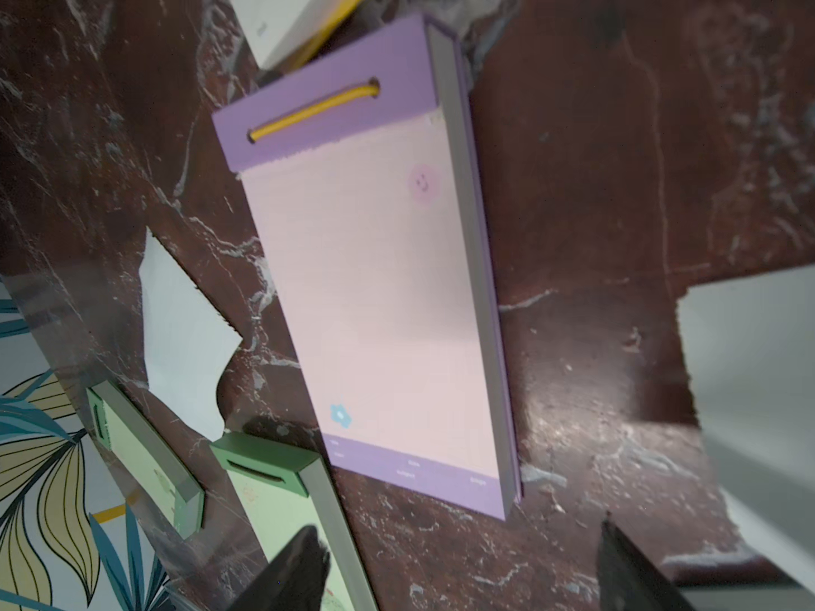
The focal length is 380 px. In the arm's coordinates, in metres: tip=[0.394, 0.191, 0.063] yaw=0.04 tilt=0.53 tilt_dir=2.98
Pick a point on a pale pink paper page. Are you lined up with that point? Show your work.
Pale pink paper page: pixel (351, 205)
Spot straight below the gripper: (529, 434)
Offset right in the image ~ -0.060 m
Offset up in the image ~ 0.072 m
Image right, in the arm's axes = (cos(yaw), sin(yaw)) = (cos(0.04), sin(0.04)) = (0.999, 0.040)
Image up, in the arm's axes = (-sin(yaw), cos(yaw)) = (-0.040, 0.999)
Move = offset right * image right + offset up * image up = -0.060 * (0.999, 0.040) + 0.072 * (-0.040, 0.999) = (-0.063, 0.070) m
Goal = tip + move = (0.394, 0.191) + (-0.063, 0.070) = (0.331, 0.261) m
Distance to move = sqrt((-0.063)**2 + 0.070**2) = 0.094 m
Lined up (within 0.02 m)? 0.094 >= 0.02, so no
